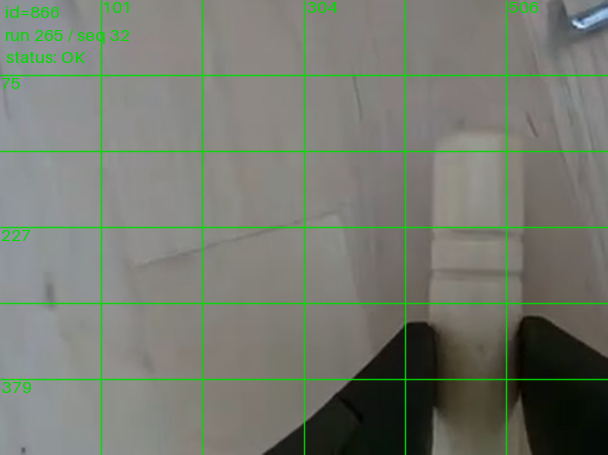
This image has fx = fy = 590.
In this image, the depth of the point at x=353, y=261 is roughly 111mm.
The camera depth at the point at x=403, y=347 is 91mm.
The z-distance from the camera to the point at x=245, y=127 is 120mm.
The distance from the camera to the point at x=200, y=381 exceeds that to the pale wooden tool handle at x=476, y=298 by 25mm.
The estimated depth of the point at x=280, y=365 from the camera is 114mm.
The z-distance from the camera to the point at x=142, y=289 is 123mm.
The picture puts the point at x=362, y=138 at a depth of 113mm.
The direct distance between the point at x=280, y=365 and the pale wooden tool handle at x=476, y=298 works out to 41mm.
